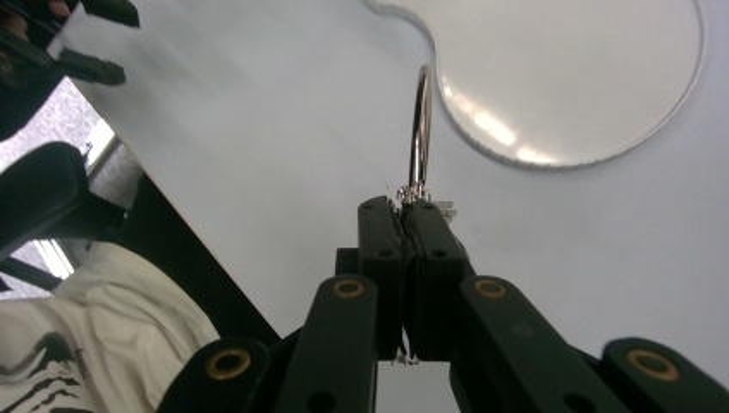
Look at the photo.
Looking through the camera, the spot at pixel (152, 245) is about 45.2 cm away.
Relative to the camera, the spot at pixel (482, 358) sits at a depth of 6.2 cm.
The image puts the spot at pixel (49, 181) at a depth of 45.7 cm.
